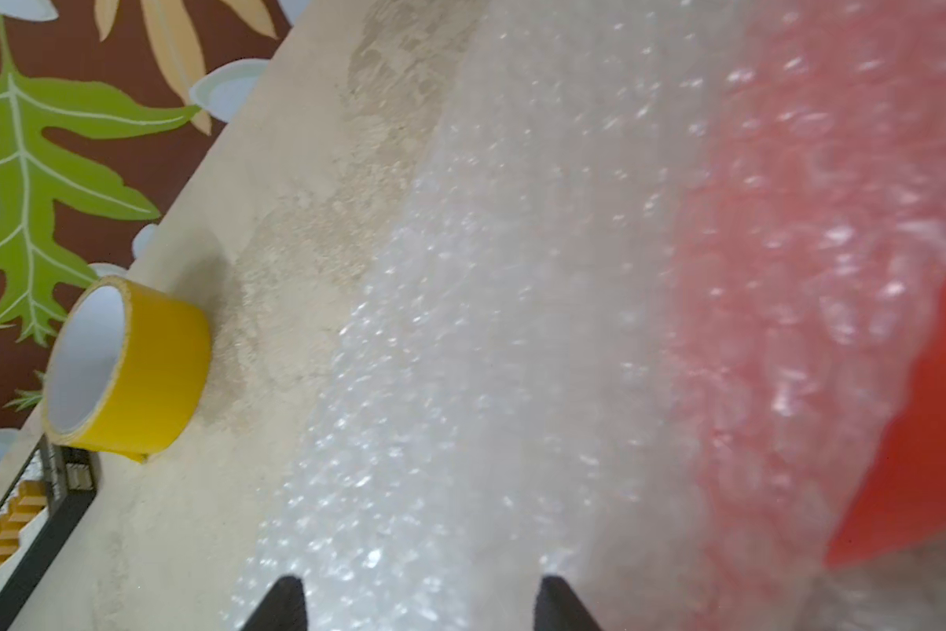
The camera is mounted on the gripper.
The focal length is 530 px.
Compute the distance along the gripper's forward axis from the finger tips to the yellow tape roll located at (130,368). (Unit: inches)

Approx. 6.6 inches.

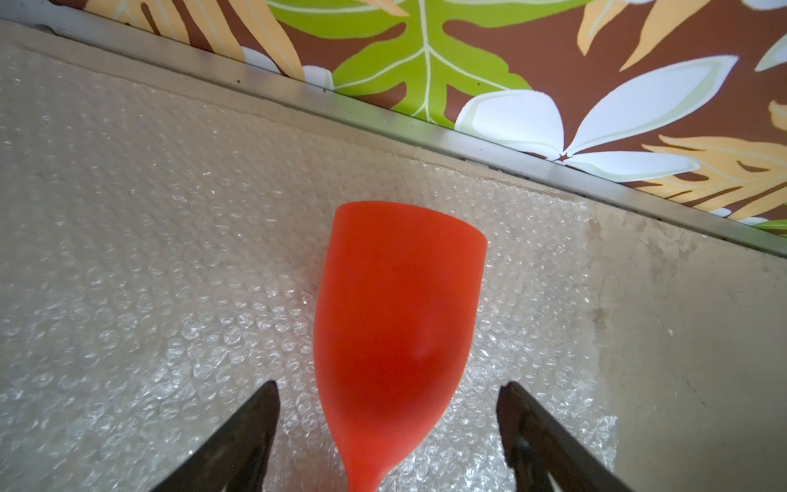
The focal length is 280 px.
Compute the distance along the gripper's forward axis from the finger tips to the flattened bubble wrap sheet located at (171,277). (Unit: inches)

Approx. 2.8 inches.

